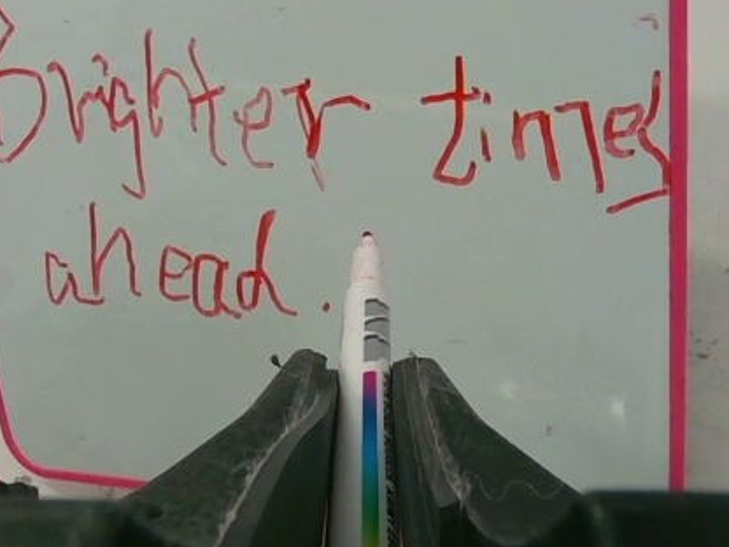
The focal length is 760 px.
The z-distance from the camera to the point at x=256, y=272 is 330 millimeters.
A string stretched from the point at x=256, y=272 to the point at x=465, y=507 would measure 265 millimeters.
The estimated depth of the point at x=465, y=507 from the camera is 72 millimeters.
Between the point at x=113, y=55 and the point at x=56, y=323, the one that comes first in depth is the point at x=113, y=55.
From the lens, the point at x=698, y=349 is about 381 millimeters away.
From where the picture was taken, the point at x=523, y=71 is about 270 millimeters away.
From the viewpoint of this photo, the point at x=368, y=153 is 298 millimeters away.
